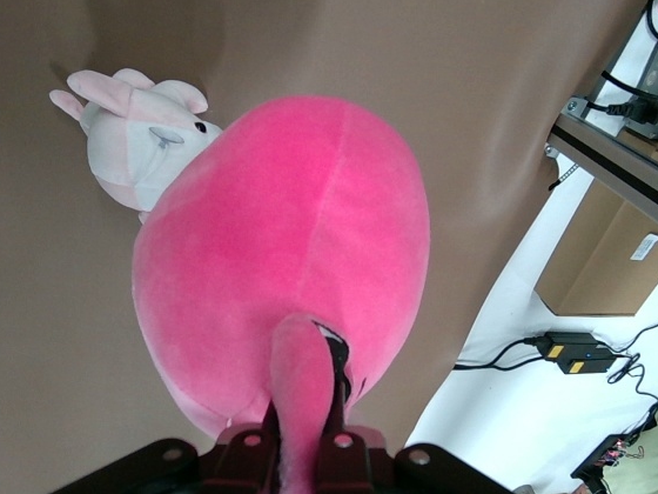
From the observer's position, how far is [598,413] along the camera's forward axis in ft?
3.66

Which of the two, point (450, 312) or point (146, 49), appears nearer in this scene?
point (146, 49)

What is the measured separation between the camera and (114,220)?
0.56 meters

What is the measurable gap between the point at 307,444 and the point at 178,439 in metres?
0.03

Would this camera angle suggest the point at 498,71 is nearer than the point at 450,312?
Yes

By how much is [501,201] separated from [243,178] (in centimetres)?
55.5

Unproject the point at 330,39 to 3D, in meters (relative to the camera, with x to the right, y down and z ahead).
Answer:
(0.002, -0.220, 0.484)

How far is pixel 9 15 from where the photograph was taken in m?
0.42

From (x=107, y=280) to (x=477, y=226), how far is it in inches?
20.60

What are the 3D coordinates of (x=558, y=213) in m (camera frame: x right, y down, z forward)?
(0.354, -0.051, 0.692)

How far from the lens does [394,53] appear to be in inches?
19.82

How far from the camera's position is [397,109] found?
543 millimetres

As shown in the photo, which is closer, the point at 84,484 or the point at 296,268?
the point at 84,484

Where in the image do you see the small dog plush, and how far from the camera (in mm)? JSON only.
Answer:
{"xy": [136, 131], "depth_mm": 354}

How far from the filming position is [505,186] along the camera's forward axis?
25.03 inches

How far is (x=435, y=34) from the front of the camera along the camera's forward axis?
0.50 metres

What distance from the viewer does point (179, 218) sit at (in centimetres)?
17.5

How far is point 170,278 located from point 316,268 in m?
0.05
